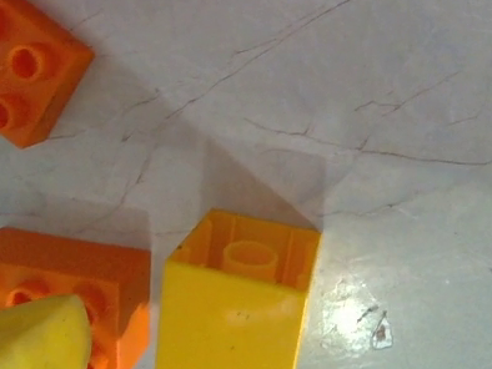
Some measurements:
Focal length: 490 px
If you slide a card upward over the picture from the bottom, which of the small orange lego seen at (8, 62) or the yellow lego seen at (231, 321) disappears sooner? the yellow lego
In a mirror-image copy of this picture, where would the small orange lego seen at (8, 62) be relative to the yellow lego seen at (231, 321): right or left? right
If the yellow lego seen at (231, 321) were pulled directly toward the small orange lego seen at (8, 62), would it move to the left or right in the image? left
